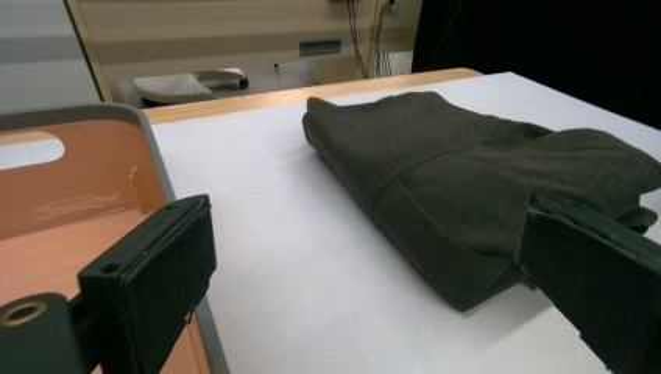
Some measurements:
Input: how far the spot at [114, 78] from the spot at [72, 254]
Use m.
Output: The estimated distance from the spot at [72, 254] to the spot at [114, 78] is 1.260 m.
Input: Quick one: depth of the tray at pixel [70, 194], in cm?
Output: Relative to the camera, the tray at pixel [70, 194] sits at a depth of 24.7 cm.
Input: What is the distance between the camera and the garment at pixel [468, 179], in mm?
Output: In camera coordinates, the garment at pixel [468, 179] has a depth of 235 mm.
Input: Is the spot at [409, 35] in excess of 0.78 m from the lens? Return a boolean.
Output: true
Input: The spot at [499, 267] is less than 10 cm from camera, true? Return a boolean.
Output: false
